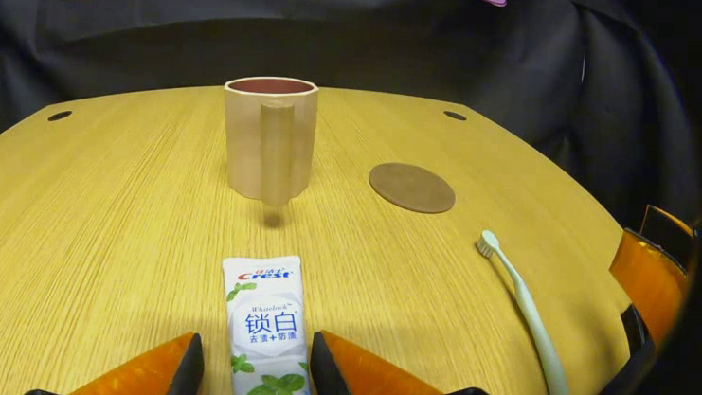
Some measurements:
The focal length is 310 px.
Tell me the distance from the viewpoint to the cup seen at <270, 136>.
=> 172 millimetres
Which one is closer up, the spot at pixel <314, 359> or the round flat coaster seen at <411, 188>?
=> the spot at pixel <314, 359>
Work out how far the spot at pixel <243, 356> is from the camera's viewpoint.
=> 114 millimetres
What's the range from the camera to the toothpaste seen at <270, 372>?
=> 111 millimetres
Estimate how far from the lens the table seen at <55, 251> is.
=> 133 millimetres
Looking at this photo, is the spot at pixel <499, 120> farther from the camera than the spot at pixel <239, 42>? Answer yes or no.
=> yes
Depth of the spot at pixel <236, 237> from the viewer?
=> 191 millimetres
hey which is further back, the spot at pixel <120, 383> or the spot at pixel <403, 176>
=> the spot at pixel <403, 176>
